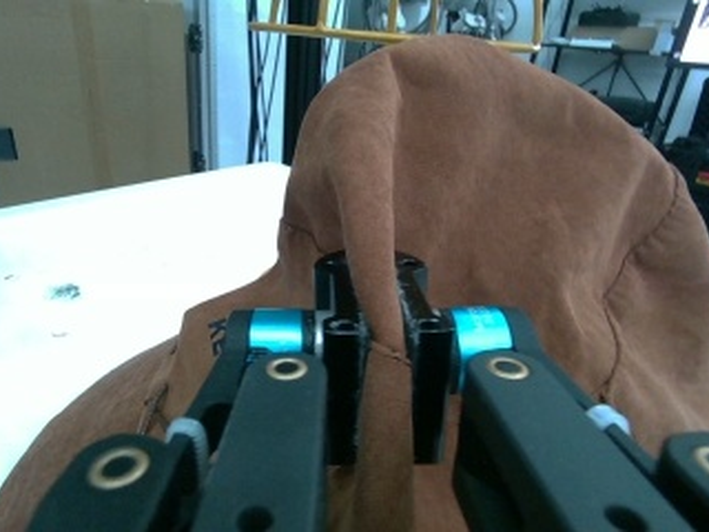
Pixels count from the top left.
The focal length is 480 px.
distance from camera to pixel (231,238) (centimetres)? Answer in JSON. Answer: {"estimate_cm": 44.5}
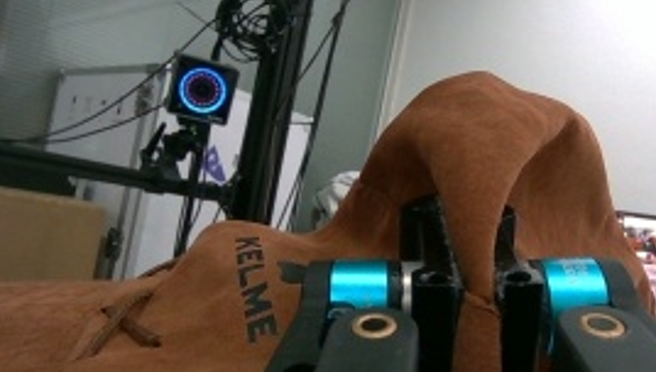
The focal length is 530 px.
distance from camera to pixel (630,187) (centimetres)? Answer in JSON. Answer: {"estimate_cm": 274.1}
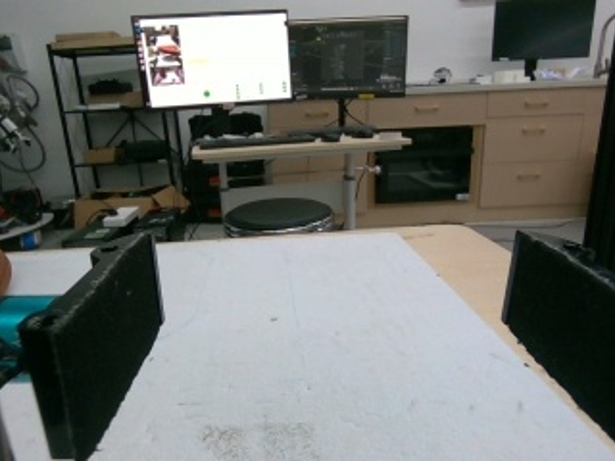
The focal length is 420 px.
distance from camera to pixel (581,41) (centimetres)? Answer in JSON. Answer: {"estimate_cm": 276.7}
